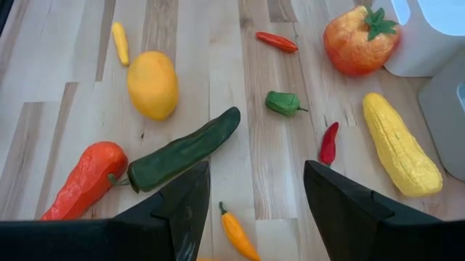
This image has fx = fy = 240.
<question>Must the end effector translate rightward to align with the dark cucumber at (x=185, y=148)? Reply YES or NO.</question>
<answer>NO</answer>
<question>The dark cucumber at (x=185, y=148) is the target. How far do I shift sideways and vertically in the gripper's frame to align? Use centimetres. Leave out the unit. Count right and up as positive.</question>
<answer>[-6.0, -4.1]</answer>
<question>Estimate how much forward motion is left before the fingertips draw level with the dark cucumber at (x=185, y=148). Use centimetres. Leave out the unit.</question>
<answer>11.7</answer>
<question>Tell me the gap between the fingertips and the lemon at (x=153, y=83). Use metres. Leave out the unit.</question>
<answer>0.170</answer>
